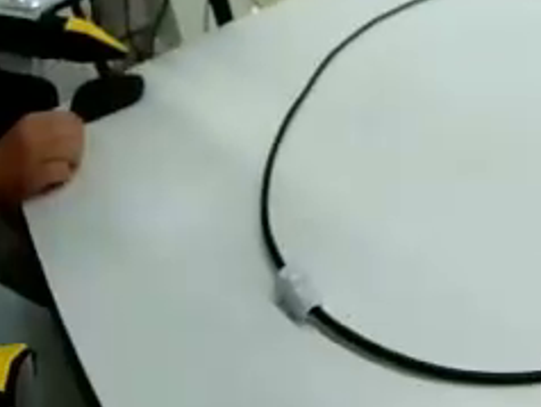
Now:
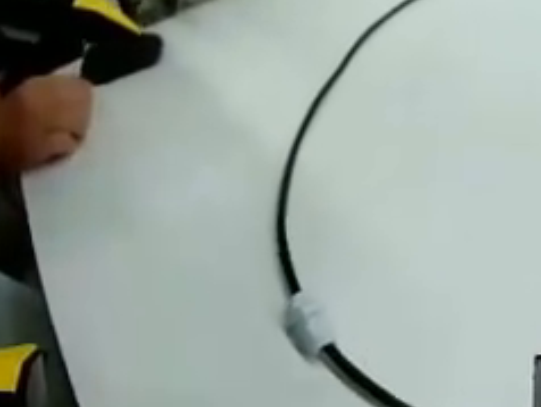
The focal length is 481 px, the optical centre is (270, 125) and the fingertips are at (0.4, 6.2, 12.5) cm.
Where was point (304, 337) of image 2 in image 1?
[293, 304]
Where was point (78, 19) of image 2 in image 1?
[71, 42]
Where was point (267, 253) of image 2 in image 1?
[255, 245]
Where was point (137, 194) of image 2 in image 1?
[132, 211]
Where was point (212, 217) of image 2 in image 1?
[204, 227]
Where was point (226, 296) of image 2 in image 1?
[223, 291]
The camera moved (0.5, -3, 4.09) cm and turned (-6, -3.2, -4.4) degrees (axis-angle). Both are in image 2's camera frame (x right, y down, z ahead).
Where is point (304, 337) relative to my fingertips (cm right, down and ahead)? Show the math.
Match in image 1: (293, 304)
Lens distortion: noticeable, but triangulation still works here
With the camera's turn undone = (293, 304) rotated by (6, 3.2, 4.4) degrees = (307, 251)
Shift in y = 251 − 337 = -86 px
Pixels from centre = 251 − 125 = 126 px
Depth = (focal length × move down − pixels from centre × move ahead) ÷ shift = (481 × (-3) − 126 × 4.09) ÷ (-86) = (-1443 − 515.34) ÷ (-86) = -1958.34 ÷ (-86) = 22.8 cm
Right of the camera ≈ 1.7 cm
Down from the camera ≈ 10.8 cm
From the fingertips = (right, down, depth) − fingertips = (1.7, 10.8, 22.8) − (0.4, 6.2, 12.5) = (1.3, 4.6, 10.3) cm
Would closing now pinch that exact spot? no
